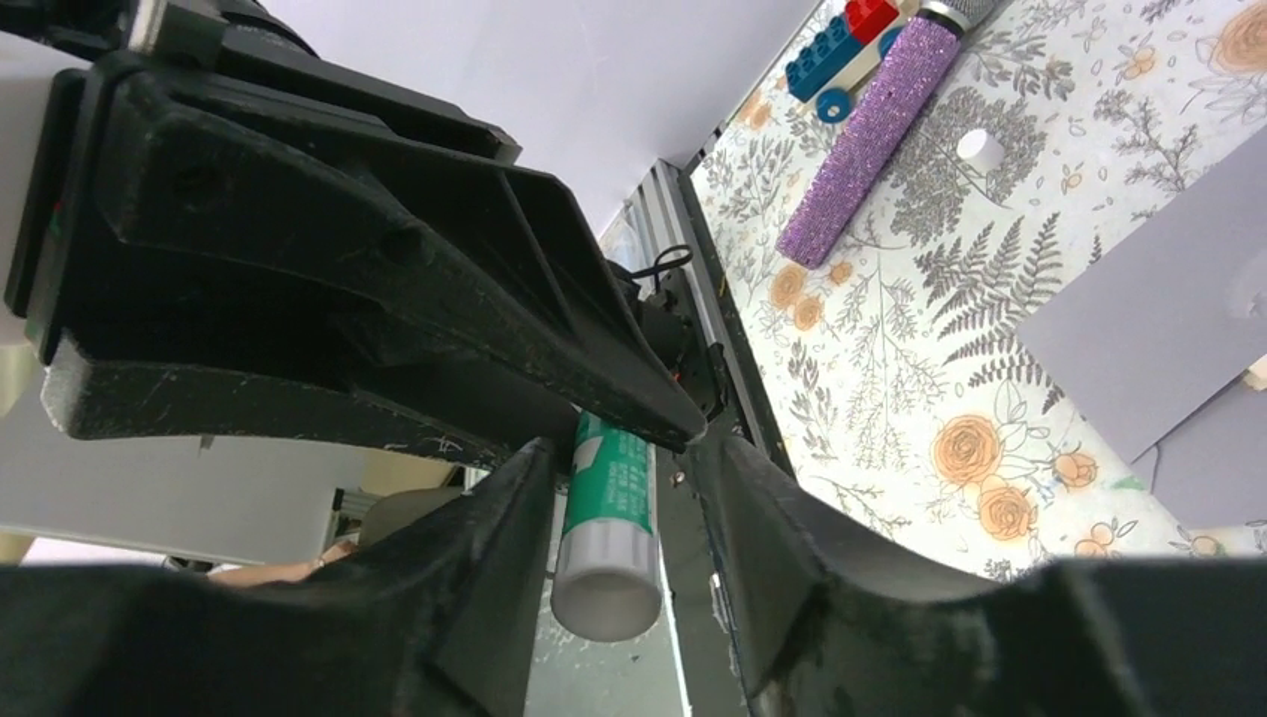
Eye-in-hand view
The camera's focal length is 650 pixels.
- the glue stick at (604, 598) width (real): 2 cm
- the envelope or the glue stick at (604, 598) farther away: the envelope
- the glue stick at (604, 598) length: 4 cm
- depth reading for the small white cap at (979, 145): 39 cm
